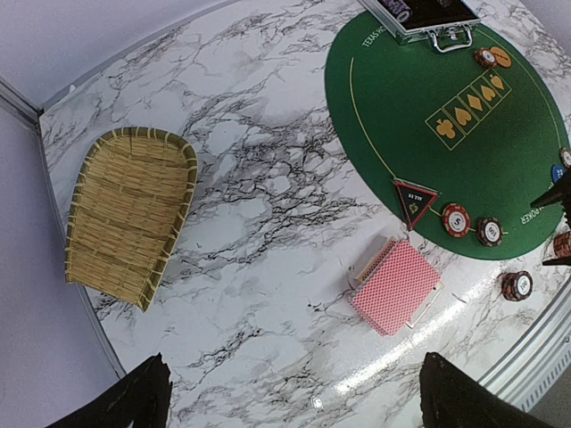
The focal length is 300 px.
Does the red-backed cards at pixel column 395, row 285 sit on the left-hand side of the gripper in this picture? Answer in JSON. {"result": false}
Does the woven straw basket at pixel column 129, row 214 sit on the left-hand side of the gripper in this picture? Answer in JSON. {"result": true}
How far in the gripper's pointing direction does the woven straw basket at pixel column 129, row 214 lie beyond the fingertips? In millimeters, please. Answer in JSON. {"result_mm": 250}
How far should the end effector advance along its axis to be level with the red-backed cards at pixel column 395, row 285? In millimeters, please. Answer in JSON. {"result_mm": 186}
